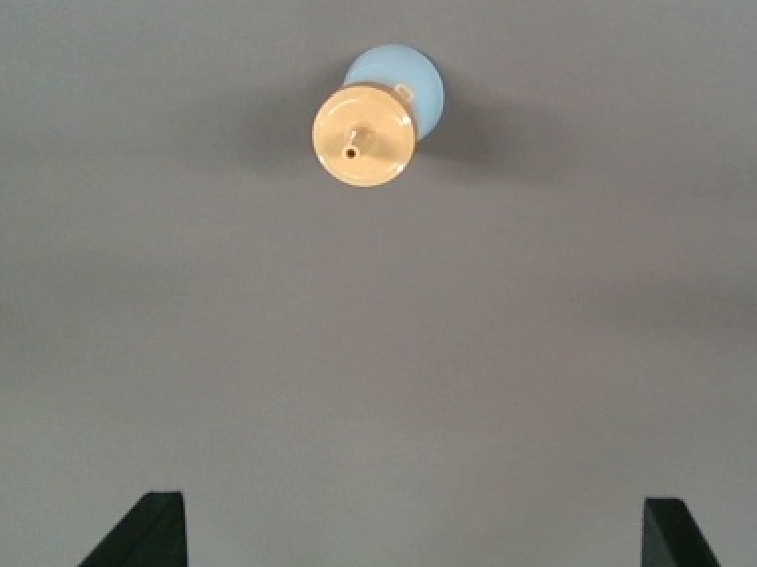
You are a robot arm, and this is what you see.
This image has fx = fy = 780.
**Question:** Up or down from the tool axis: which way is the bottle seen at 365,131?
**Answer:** Up.

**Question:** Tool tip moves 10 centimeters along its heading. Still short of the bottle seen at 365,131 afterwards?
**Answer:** Yes.

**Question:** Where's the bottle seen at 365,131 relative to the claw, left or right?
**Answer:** Left.

